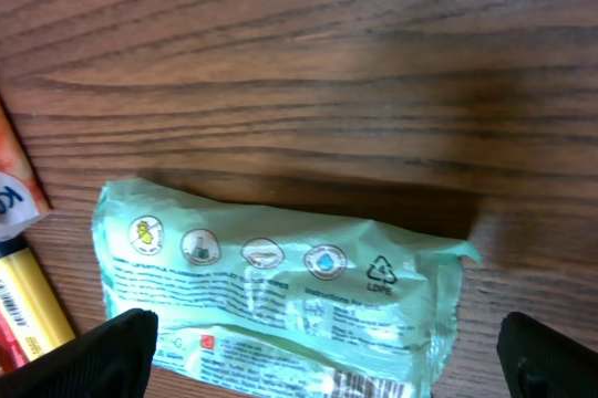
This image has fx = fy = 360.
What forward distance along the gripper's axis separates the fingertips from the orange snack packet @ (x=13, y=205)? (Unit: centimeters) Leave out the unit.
6.1
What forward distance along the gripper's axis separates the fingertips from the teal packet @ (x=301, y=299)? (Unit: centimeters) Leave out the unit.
1.5
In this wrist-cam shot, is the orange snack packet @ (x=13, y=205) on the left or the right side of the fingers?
left
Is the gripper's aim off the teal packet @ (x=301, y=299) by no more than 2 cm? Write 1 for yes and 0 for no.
1
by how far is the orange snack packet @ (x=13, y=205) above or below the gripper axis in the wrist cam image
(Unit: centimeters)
up 0.7
